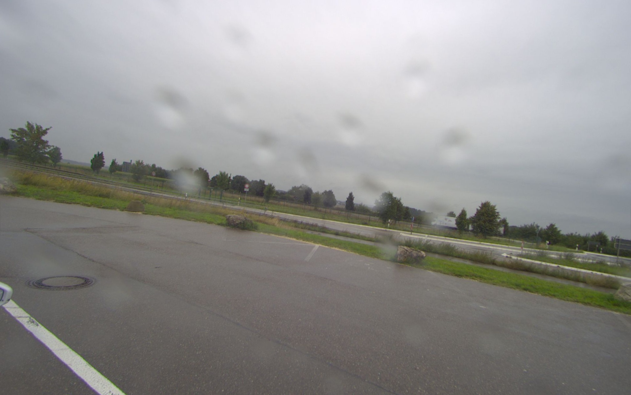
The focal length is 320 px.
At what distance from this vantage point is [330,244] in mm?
11591

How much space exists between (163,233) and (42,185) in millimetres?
10368

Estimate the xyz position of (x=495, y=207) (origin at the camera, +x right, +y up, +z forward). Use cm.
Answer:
(2687, -14, 4872)

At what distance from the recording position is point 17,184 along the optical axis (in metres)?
14.9

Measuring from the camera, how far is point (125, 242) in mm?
7624

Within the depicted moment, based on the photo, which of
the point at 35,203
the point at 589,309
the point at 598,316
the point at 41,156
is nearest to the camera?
the point at 598,316

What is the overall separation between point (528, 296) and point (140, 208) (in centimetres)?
1378

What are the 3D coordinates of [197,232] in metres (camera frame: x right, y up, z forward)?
(-3.90, -0.80, 10.55)

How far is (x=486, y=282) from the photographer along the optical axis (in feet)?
27.6

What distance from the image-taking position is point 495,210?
159 ft

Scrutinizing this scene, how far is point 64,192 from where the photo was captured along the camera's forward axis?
14963mm

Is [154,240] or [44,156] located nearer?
[154,240]

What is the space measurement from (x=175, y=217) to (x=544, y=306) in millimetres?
12483

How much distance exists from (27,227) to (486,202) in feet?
174

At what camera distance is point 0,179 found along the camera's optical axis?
1504 centimetres

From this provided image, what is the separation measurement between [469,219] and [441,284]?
60.7 meters

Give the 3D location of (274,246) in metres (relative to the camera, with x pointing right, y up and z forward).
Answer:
(-1.29, -1.16, 9.85)

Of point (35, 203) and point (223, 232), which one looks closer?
point (223, 232)

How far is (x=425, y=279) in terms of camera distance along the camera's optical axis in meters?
7.77

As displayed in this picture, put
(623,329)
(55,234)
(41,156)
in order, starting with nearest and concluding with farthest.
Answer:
1. (623,329)
2. (55,234)
3. (41,156)

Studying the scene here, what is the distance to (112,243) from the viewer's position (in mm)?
7355

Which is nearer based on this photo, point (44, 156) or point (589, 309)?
point (589, 309)

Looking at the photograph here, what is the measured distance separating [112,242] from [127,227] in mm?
2558
